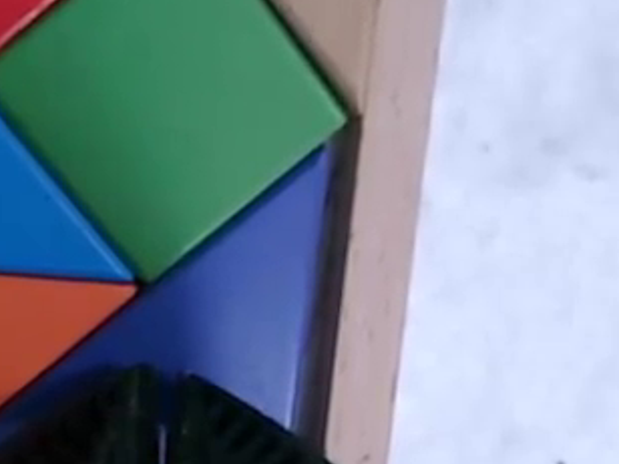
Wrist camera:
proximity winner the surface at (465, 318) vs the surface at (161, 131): The surface at (161, 131).
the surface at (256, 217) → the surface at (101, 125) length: 2.3 cm.
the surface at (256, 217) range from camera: 12.0 cm.
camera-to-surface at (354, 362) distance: 12.6 cm.
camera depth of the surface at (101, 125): 11.4 cm.
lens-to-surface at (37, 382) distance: 11.7 cm.
